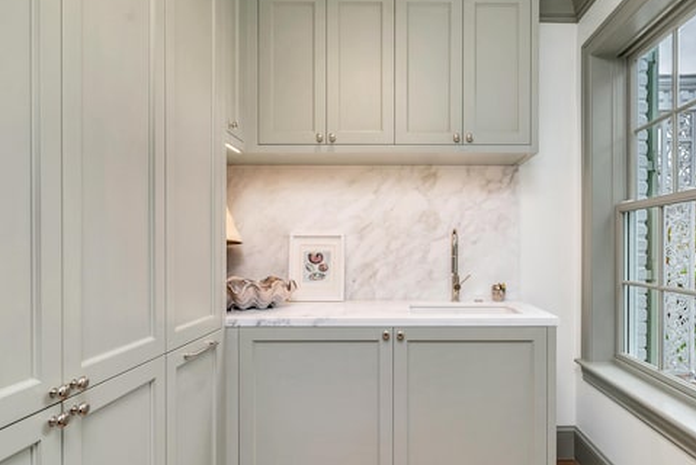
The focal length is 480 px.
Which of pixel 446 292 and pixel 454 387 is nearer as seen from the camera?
pixel 454 387

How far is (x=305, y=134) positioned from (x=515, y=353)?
1326mm

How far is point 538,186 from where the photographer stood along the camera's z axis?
8.21 ft

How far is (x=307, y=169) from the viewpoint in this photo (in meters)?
2.59

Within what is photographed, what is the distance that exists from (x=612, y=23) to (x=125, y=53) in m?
1.97

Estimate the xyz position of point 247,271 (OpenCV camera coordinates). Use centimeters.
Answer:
(-53, 21, 260)

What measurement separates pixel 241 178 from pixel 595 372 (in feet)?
6.71

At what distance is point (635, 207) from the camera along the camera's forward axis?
2118 millimetres

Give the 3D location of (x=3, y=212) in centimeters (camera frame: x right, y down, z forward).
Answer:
(-62, -3, 91)

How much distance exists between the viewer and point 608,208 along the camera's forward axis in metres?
2.29

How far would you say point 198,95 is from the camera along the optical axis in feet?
5.64

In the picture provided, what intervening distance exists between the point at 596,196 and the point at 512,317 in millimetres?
873

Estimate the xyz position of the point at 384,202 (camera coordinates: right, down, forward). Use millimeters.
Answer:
(200, -158, 2555)

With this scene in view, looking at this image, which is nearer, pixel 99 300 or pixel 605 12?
pixel 99 300

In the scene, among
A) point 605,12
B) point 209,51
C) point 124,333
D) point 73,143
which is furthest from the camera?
point 605,12

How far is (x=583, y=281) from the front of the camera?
238cm

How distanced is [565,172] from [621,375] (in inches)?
41.8

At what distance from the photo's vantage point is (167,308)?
4.92ft

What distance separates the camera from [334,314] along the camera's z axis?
2.01 meters

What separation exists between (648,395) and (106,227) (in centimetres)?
201

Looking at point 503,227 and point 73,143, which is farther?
point 503,227

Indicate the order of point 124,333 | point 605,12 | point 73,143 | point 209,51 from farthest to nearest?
point 605,12 → point 209,51 → point 124,333 → point 73,143

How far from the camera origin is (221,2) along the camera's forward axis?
1929 millimetres
